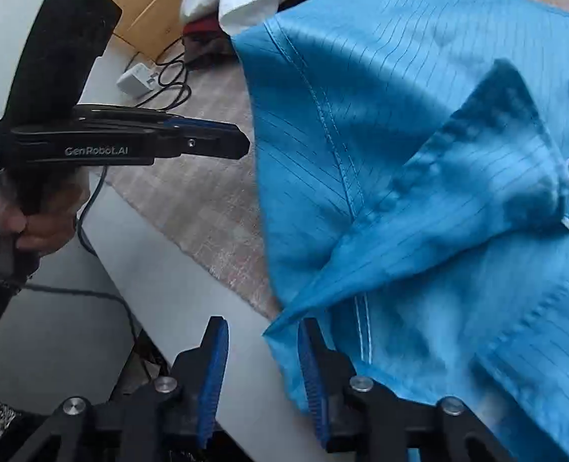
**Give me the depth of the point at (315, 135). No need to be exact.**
Approximately 7 inches

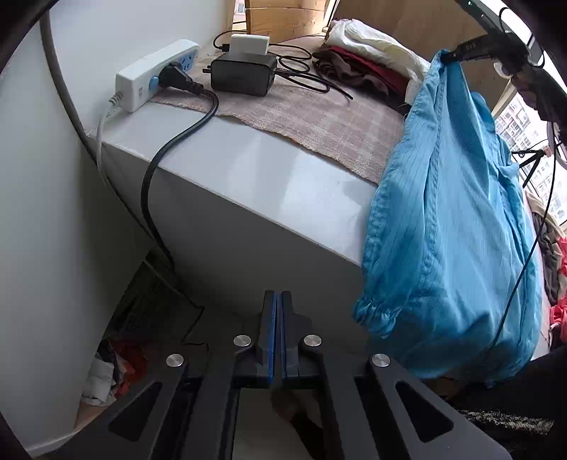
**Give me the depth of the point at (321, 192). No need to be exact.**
Approximately 6 inches

